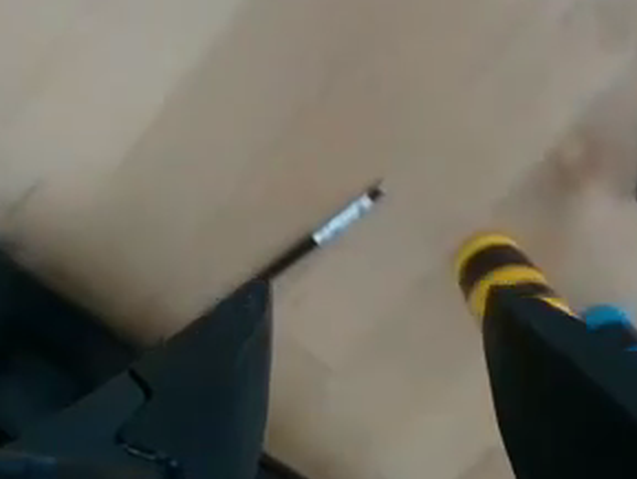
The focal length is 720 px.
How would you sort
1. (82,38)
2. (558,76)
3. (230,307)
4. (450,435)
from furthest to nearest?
1. (450,435)
2. (558,76)
3. (82,38)
4. (230,307)

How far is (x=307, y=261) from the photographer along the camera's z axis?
326mm

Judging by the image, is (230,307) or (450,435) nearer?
(230,307)

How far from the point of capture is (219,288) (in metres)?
0.328

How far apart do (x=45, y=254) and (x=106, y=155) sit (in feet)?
0.180

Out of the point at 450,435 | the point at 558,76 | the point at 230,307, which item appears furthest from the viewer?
the point at 450,435

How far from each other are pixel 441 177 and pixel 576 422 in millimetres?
245

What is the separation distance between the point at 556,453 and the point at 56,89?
0.260m

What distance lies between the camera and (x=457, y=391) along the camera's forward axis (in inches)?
14.21

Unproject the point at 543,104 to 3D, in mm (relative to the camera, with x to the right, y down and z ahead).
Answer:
(97, -59, 307)

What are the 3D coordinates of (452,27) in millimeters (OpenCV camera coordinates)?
(56, -88, 291)

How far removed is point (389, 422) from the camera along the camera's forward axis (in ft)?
1.197

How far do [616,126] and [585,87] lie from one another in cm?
2.4

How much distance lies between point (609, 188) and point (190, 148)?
0.189m

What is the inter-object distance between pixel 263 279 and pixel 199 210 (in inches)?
1.70

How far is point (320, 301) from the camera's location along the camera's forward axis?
1.099 ft

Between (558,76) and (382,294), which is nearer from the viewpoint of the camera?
(558,76)

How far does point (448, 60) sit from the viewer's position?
11.66 inches

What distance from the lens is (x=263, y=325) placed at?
0.094 meters

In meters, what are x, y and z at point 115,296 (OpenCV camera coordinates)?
(-0.092, 0.026, 0.326)

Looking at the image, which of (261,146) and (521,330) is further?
(261,146)

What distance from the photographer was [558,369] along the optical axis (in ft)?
0.263

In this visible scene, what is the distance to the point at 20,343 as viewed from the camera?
296mm
